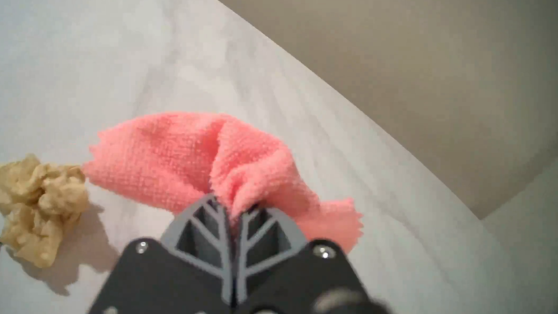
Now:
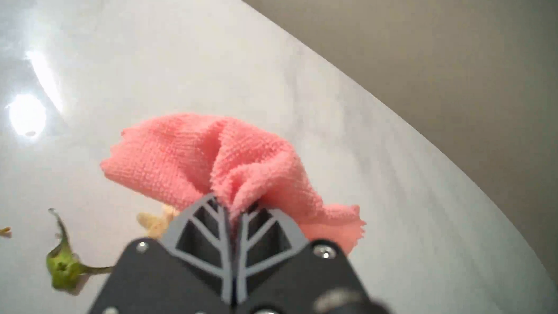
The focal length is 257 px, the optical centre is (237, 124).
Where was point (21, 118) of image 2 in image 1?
out of view
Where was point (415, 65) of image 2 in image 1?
[302, 2]
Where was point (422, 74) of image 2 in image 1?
[309, 11]
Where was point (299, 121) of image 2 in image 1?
[175, 52]
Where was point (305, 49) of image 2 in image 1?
out of view
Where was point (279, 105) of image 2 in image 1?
[153, 37]
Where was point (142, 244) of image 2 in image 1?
on the gripper
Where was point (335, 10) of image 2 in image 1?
out of view
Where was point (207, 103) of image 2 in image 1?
[62, 35]
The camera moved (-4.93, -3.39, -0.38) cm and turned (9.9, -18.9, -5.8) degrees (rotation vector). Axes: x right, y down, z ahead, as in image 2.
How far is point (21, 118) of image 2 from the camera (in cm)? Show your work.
Match in image 1: out of view, so can't triangulate
Depth by eye ≈ 19.8 cm
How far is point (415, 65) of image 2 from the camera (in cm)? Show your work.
Match in image 1: (302, 2)
Lens distortion: too large to triangulate
Depth by eye ≈ 65.9 cm
